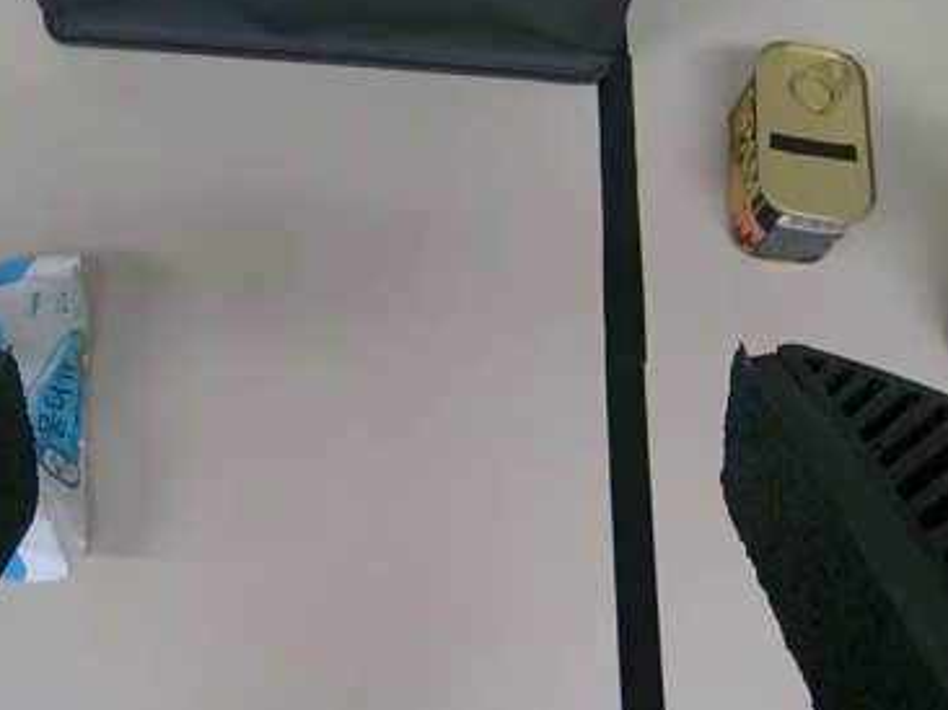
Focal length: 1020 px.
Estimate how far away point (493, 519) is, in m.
0.440
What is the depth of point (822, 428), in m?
0.096
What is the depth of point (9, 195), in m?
0.489
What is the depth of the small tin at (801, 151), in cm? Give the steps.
Actual size ~ 10.8 cm
Edges: (801, 45), (801, 260)
Apparent size = 260 - 45 = 215 px
Depth = focal length * actual size / apparent size = 1020 * 10.8 / 215 = 51.2 cm
